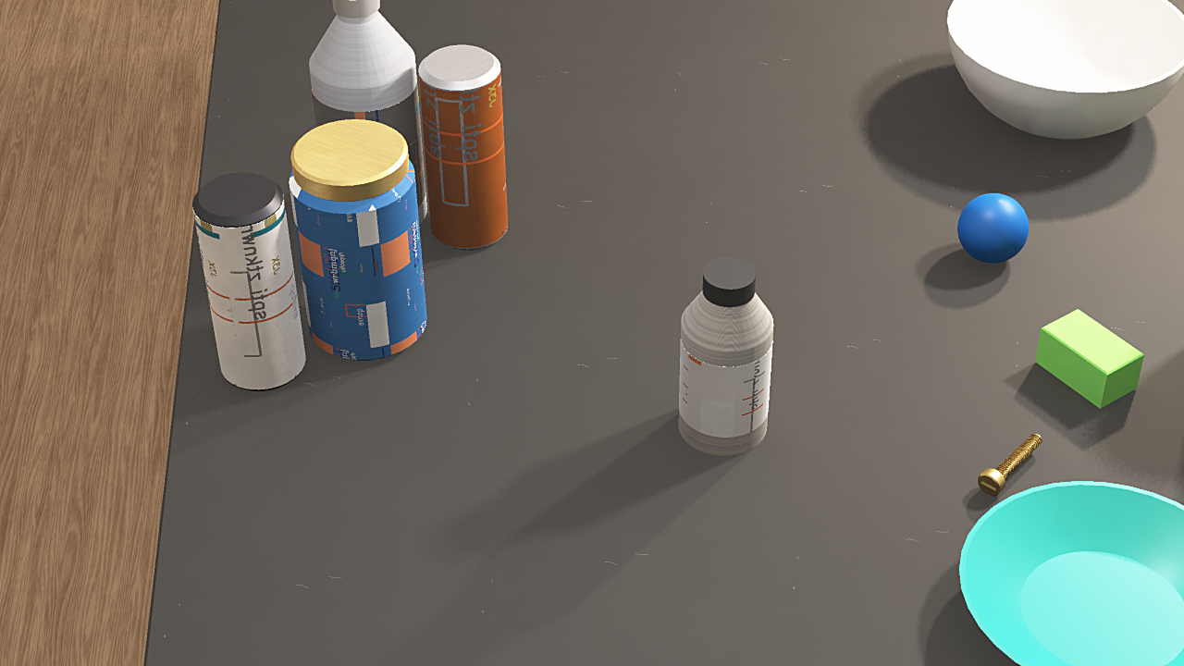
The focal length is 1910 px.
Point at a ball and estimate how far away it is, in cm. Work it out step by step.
Pixel: (992, 228)
Opposite edges: (957, 228), (1028, 228)
Span in pixels = 1028 - 957 = 71 px
Physical span: about 4.5 cm
Distance from the camera = focal length * physical span / span in pixels = 1910 * 4.5 / 71 = 121.1 cm
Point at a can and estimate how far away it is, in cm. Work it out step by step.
Pixel: (464, 146)
Opposite edges: (457, 45), (473, 249)
Span in pixels = sqrt((473 - 457)^2 + (249 - 45)^2) = 205 px
Physical span: about 13.9 cm
Distance from the camera = focal length * physical span / span in pixels = 1910 * 13.9 / 205 = 129.5 cm
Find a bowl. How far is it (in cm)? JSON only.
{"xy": [1067, 60], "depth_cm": 145.7}
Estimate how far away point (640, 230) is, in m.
1.31
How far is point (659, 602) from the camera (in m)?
1.05
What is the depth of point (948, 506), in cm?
110.3
